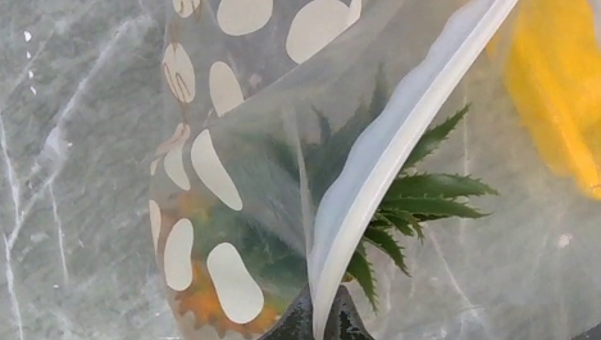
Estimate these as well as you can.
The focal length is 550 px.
Operator: Let me know whether the point at 490,316 is farther from the camera than 70 centimetres.
Robot: No
Operator: Camera-to-point at 476,335 range? Tell me briefly.
Robot: Looks like 37.4 centimetres.
Operator: How much distance lies between the point at 508,58 and the point at 45,279, point to point? Tell me briefly.
Robot: 30.8 centimetres or so.
Operator: What's the range from the camera to the point at 597,185? Answer in a sentence.
Robot: The point at 597,185 sits about 32.0 centimetres away.
Operator: Camera distance of the point at 590,91? Tell me briefly.
Robot: Maybe 32.2 centimetres.
Operator: the depth at the point at 96,189? Tell me briefly.
Robot: 33.9 centimetres.
Operator: Estimate how far the point at 96,189 lies from the point at 476,335 in the physical scene. Tell me briefly.
Robot: Around 26.8 centimetres, point to point.
Operator: The point at 508,58: less than 17 centimetres from camera?
Robot: No
